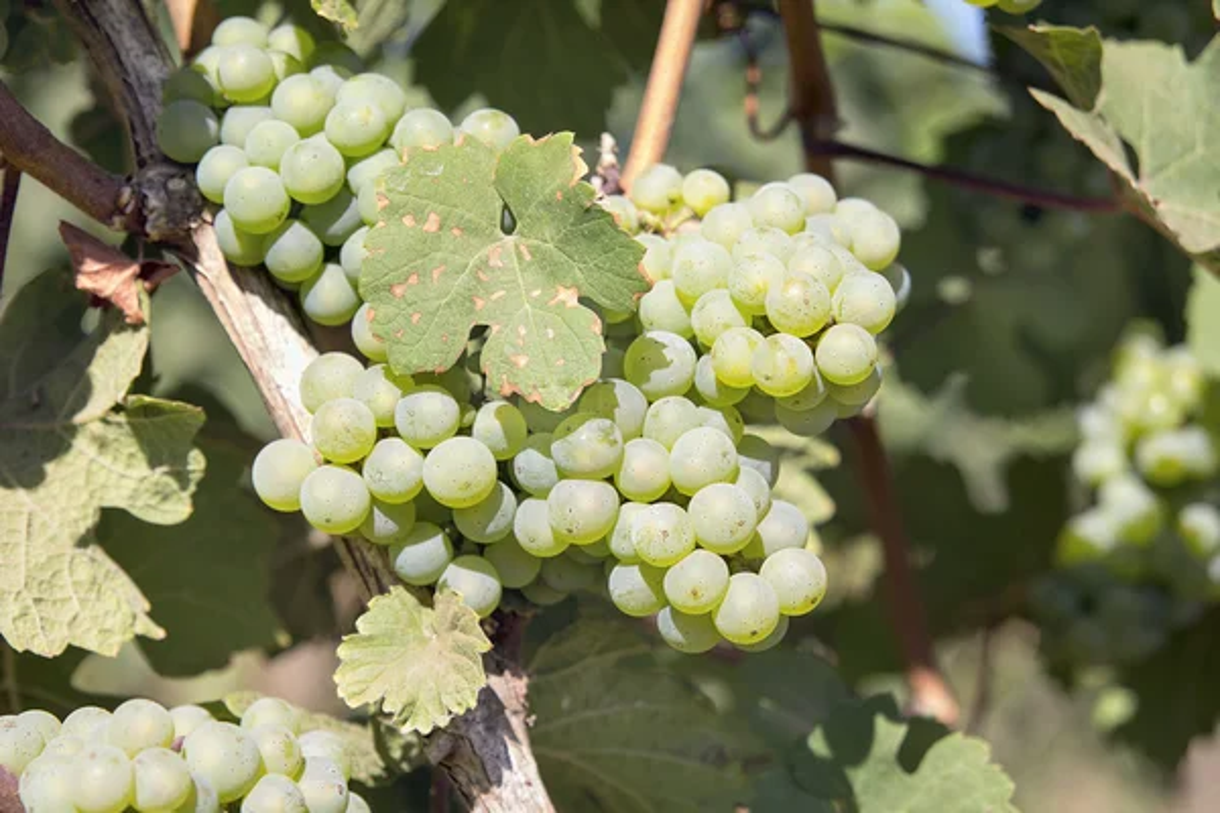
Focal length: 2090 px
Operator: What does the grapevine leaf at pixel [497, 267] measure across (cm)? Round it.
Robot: 5 cm
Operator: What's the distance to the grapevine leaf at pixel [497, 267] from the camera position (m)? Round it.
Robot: 0.43 m
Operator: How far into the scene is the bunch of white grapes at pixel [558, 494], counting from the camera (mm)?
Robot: 425 mm
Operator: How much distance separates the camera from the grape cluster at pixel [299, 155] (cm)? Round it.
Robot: 45 cm
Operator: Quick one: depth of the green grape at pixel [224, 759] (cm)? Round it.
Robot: 41 cm
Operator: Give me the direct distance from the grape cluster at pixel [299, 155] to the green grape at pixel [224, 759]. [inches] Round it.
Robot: 5 in
